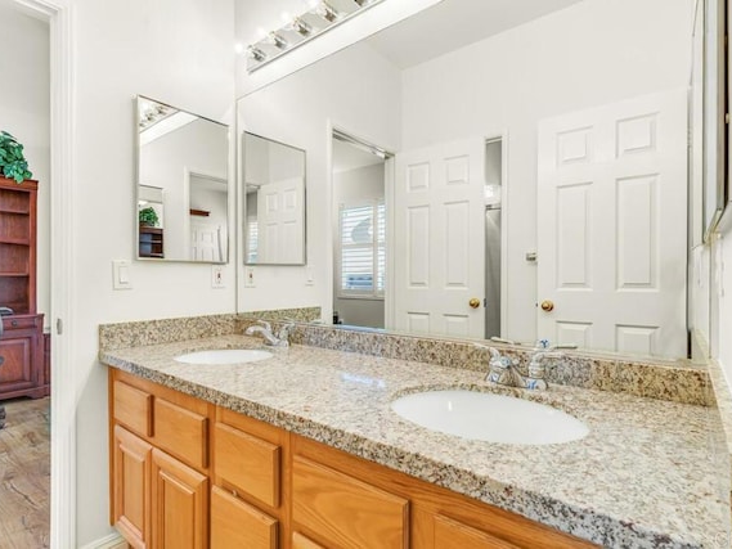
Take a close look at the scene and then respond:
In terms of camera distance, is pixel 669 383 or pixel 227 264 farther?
pixel 227 264

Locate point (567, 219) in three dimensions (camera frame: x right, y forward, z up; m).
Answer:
(0.56, 1.15, 0.15)

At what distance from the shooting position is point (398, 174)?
1501mm

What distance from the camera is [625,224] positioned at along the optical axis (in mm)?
1056

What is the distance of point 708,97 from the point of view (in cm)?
68

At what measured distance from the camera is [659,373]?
99 cm

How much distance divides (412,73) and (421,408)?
113 cm

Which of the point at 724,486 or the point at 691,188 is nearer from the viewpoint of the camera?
the point at 724,486

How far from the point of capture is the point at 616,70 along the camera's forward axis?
1.07 metres

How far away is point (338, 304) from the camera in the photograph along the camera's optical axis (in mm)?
1744

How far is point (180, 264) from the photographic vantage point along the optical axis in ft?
6.35

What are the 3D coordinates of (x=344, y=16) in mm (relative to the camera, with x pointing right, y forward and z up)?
(-89, 1731, 1068)

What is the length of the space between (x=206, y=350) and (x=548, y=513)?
1494mm

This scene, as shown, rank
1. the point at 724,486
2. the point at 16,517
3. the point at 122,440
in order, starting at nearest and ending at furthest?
the point at 724,486 < the point at 122,440 < the point at 16,517

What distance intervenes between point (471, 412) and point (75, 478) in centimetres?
154

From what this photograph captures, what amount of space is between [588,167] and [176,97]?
173 centimetres

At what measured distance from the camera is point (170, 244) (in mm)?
1892

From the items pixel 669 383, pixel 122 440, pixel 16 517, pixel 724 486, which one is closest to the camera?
pixel 724 486

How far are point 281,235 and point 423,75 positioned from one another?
3.27 ft

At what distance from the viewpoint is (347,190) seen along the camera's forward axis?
67.2 inches

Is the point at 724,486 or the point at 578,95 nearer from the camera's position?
the point at 724,486

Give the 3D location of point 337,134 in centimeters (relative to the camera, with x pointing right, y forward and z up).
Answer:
(-12, 176, 59)

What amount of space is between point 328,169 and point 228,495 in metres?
1.25
